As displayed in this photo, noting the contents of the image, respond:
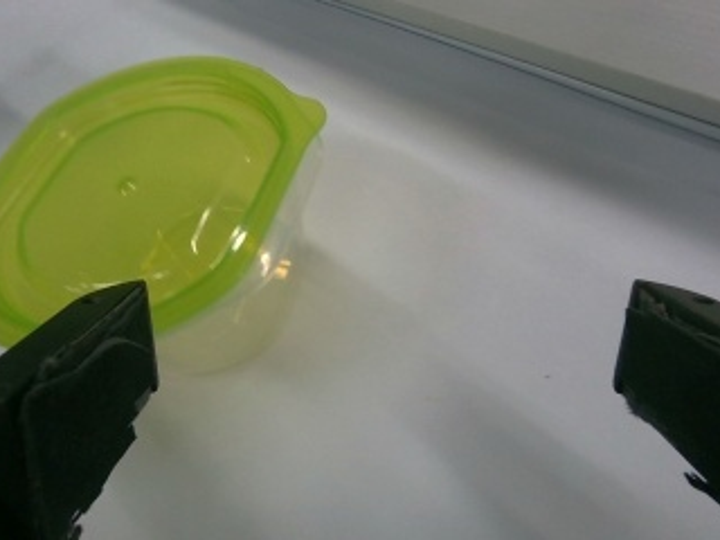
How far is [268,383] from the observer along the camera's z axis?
16.4cm

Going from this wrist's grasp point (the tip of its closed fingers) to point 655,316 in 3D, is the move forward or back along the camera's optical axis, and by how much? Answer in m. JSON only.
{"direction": "back", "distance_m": 0.034}

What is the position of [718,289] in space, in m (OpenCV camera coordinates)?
(0.110, 0.006, 0.154)

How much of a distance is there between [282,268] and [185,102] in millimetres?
67

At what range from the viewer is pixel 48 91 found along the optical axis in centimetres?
27.7

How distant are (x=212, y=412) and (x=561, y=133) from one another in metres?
0.167

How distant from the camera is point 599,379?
0.147m

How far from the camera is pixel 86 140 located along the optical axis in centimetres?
16.1

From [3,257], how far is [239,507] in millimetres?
103

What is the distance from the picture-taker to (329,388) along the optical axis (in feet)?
0.524

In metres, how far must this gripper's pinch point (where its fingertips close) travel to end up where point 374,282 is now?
0.064

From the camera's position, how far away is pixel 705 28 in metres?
0.188

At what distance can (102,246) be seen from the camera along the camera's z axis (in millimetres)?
139

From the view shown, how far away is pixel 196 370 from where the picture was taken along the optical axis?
0.565 ft

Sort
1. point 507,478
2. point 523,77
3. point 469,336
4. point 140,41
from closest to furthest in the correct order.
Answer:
1. point 507,478
2. point 469,336
3. point 523,77
4. point 140,41

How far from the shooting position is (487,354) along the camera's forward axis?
15.6cm

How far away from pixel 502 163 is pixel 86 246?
150 millimetres

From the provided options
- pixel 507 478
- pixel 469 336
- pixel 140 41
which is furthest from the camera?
pixel 140 41

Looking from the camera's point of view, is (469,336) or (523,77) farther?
(523,77)

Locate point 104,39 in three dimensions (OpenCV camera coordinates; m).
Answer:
(-0.159, -0.143, 0.296)

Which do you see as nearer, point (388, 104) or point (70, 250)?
point (70, 250)

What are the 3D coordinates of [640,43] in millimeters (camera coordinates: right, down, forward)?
(107, -86, 189)

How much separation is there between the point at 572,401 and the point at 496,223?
0.066 meters

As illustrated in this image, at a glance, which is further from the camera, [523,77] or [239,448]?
[523,77]

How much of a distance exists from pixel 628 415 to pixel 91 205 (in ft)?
0.561

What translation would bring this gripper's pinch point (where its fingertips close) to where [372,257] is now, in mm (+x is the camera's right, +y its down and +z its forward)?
(0, -11, 69)

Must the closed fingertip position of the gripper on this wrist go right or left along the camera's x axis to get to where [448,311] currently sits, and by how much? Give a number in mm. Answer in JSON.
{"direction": "right", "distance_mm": 25}
